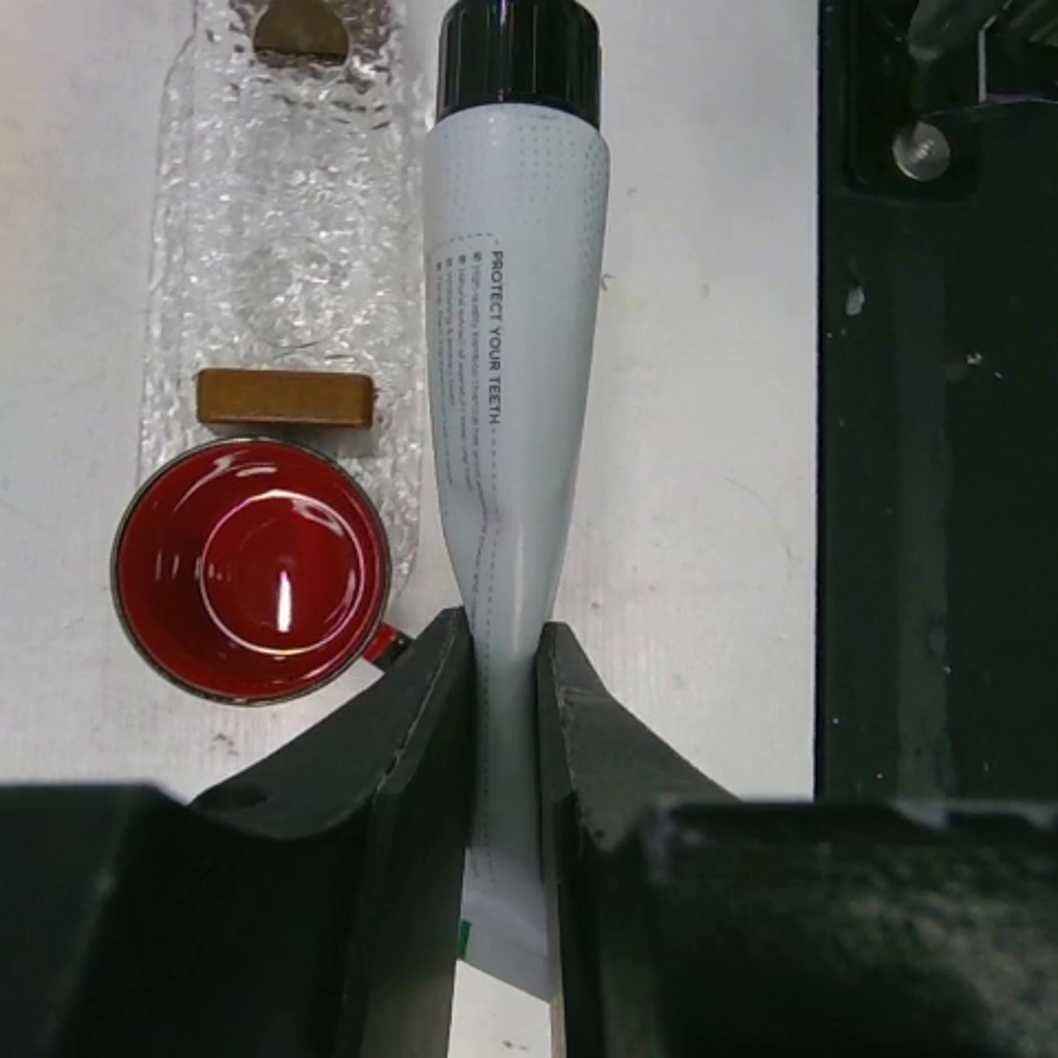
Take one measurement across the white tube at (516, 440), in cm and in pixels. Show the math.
Real size ≈ 13.1 cm
Endpoints: (516, 104), (516, 986)
Size in pixels = 986 − 104 = 882 px
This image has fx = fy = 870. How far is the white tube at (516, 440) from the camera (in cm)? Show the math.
Depth = focal length × real size ÷ size in pixels = 870 × 13.1 ÷ 882 = 12.9 cm
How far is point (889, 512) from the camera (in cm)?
41.8
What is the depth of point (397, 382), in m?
0.380
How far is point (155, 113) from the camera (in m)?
0.370
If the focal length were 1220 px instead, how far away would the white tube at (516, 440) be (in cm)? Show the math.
Depth = focal length × real size ÷ size in pixels = 1220 × 13.1 ÷ 882 = 18.1 cm
